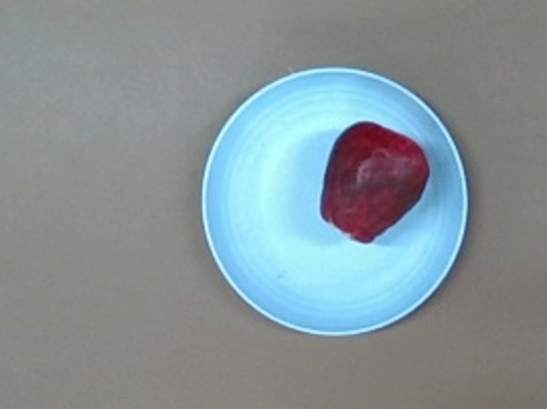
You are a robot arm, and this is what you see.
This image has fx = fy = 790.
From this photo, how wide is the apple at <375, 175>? 65 mm.
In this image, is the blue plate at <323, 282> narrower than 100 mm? No.
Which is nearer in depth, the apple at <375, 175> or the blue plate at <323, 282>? The apple.
